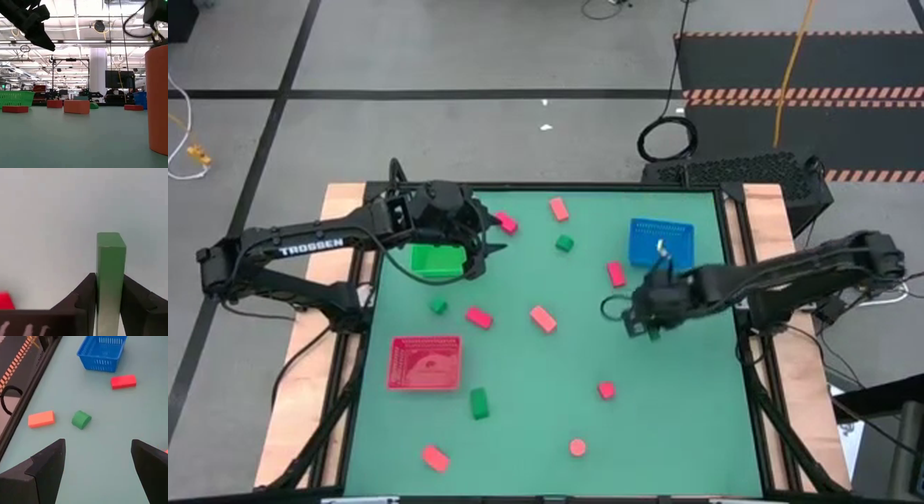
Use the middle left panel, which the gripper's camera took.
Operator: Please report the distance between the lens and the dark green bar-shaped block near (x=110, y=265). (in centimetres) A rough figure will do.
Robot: 8 centimetres
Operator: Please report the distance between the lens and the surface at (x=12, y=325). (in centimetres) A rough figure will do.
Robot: 4 centimetres
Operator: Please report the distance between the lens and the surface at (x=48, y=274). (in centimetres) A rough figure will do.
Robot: 17 centimetres
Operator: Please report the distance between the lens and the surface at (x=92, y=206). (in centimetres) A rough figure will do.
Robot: 13 centimetres
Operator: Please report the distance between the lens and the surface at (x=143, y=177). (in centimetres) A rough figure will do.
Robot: 12 centimetres
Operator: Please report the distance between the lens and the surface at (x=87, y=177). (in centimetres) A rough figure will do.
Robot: 13 centimetres
